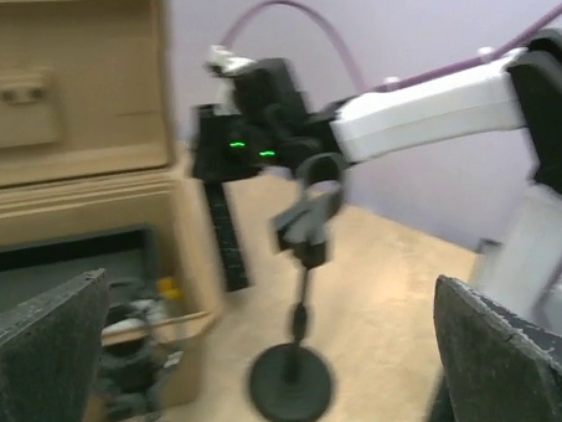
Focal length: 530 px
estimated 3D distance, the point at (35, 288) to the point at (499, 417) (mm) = 664
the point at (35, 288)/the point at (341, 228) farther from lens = point at (341, 228)
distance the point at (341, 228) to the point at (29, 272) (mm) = 472
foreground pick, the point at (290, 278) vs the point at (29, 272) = point at (29, 272)
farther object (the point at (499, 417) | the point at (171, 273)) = point at (171, 273)
